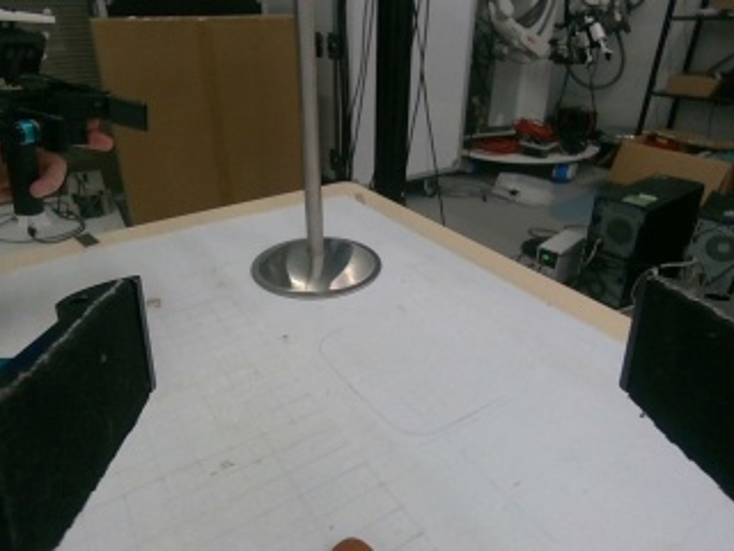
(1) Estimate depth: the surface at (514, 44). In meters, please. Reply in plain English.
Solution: The surface at (514, 44) lies at roughly 2.641 meters from the camera.
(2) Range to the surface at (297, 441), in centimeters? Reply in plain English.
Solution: The surface at (297, 441) has a depth from the camera of 34.0 centimeters.
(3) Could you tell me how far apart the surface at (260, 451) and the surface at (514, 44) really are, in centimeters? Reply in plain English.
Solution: The straight-line distance between the surface at (260, 451) and the surface at (514, 44) is 278.8 centimeters.
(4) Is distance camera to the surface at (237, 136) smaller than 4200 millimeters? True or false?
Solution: True
